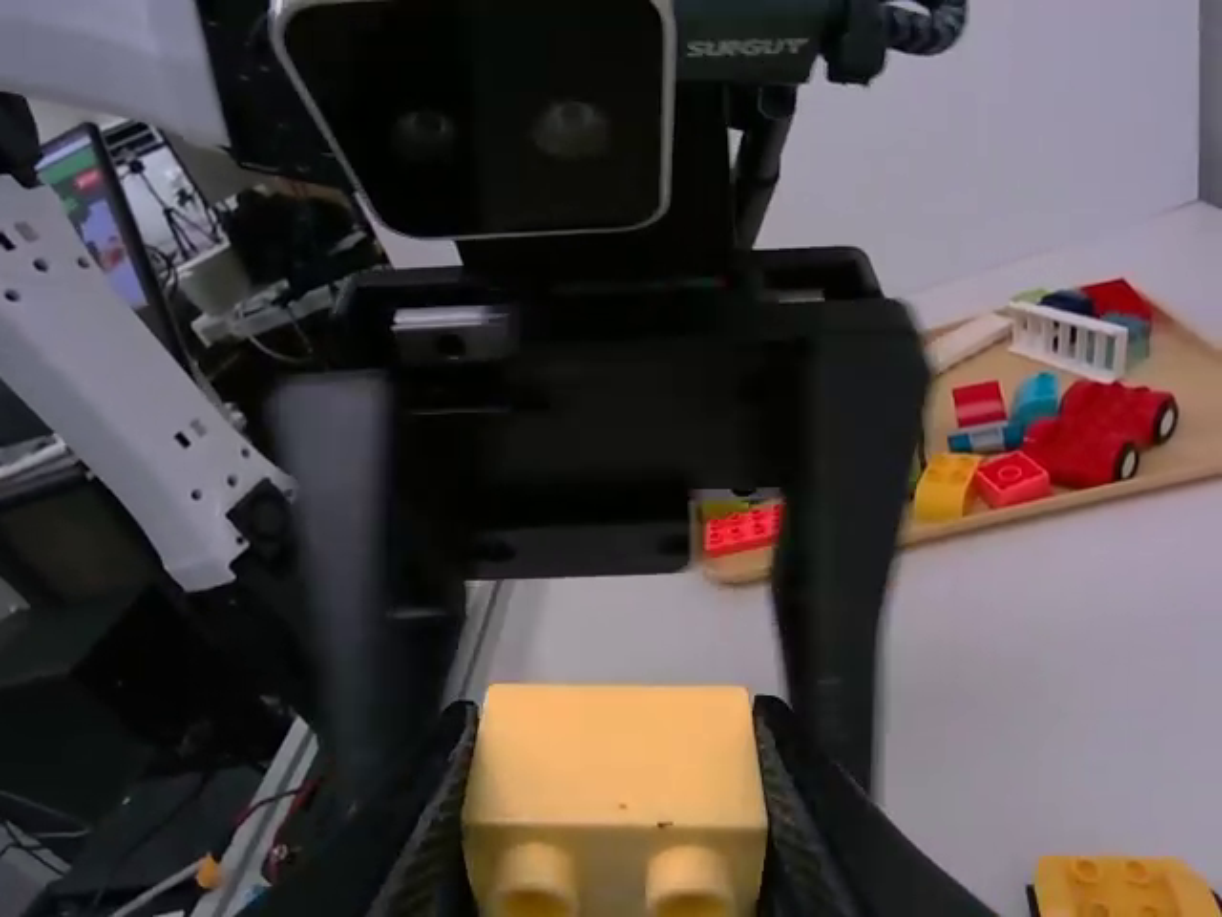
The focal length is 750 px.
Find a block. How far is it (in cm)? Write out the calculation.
Location: (615, 774)
Edge pixels: (464, 800), (764, 800)
Apparent size = 764 - 464 = 300 px
Real size: about 3.1 cm
Depth = focal length * real size / apparent size = 750 * 3.1 / 300 = 7.8 cm
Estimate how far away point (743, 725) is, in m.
0.08
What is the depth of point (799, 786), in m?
0.07
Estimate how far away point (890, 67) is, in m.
0.68
